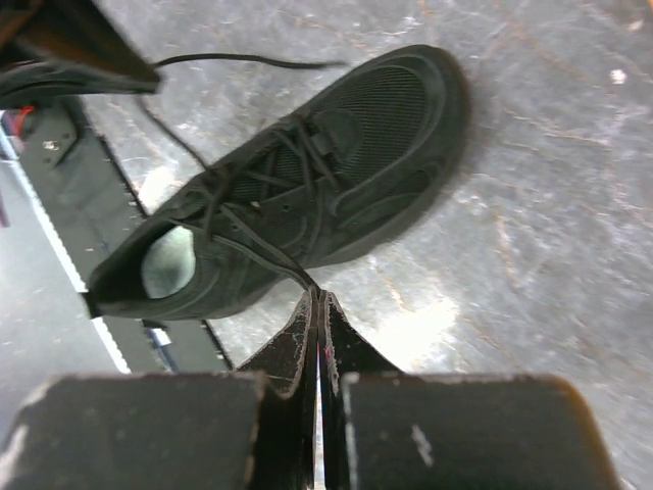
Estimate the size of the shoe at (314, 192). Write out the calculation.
Physical span ≈ 25.2 cm
Edges: (130, 317), (467, 90)
Span in the image = √((467 - 130)² + (317 - 90)²) = 406 px
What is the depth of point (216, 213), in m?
0.222
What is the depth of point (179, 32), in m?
0.346
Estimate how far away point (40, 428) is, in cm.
3.2
